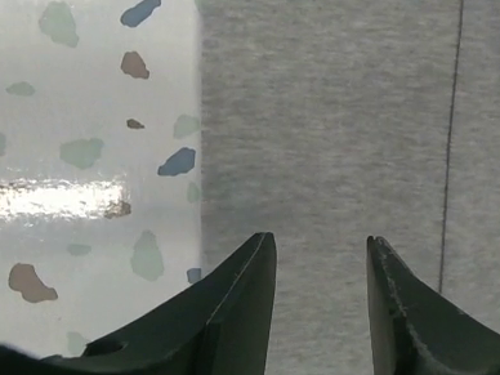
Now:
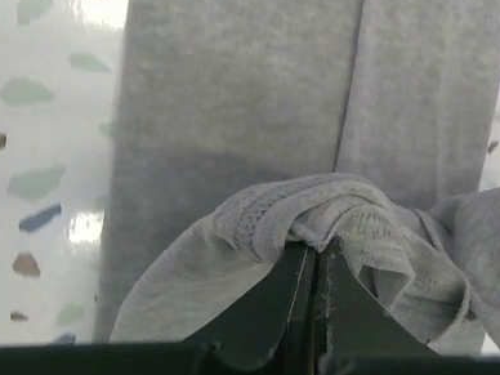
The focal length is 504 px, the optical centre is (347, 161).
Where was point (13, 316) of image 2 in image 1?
[129, 123]
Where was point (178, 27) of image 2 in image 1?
out of view
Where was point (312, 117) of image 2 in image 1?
out of view
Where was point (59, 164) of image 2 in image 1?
out of view
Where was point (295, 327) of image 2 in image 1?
on the gripper
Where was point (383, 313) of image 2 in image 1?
on the gripper
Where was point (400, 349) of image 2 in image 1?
on the gripper
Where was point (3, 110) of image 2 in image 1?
out of view
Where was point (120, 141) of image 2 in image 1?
out of view
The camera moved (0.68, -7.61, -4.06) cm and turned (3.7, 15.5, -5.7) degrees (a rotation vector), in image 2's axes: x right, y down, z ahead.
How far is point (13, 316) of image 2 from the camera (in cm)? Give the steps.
Match in image 1: (129, 123)
Lens distortion: small
Corrected for the turn = (129, 123) rotated by (-3.7, -15.5, 5.7) degrees = (-53, 119)
Disparity in y = 119 − 316 = -197 px
Pixels from centre = 119 − 161 = -42 px
Depth = (focal length × move down − pixels from centre × move ahead) ÷ disparity = (504 × (-7.61) − (-42) × (-4.06)) ÷ (-197) = (-3835.44 − 170.52) ÷ (-197) = -4005.96 ÷ (-197) = 20.3 cm
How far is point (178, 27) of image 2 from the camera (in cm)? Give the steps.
Match in image 1: out of view, so can't triangulate
Depth by eye ≈ 21.0 cm
